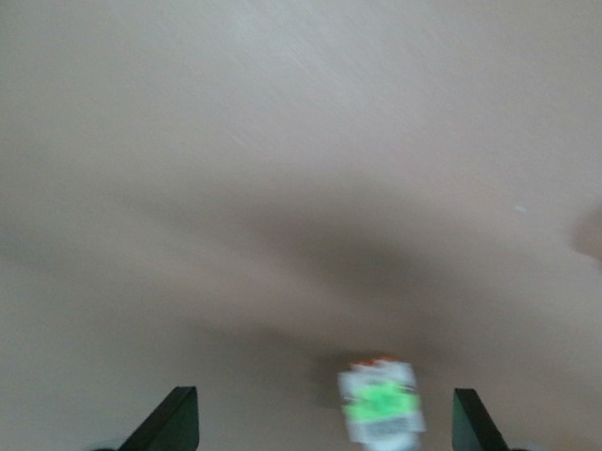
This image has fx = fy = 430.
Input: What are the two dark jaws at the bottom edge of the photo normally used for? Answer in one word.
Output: Gripping
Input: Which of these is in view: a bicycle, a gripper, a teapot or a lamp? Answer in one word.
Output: Gripper
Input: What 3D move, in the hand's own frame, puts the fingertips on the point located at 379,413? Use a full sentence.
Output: Measured from the fingertips in the gripper frame, the point located at 379,413 lies 1.0 in to the right, 1.9 in down and 3.2 in forward.
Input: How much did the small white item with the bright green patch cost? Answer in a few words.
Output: Can't tell from the photo.
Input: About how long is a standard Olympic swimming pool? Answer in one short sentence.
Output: An Olympic swimming pool is 50 metres long.
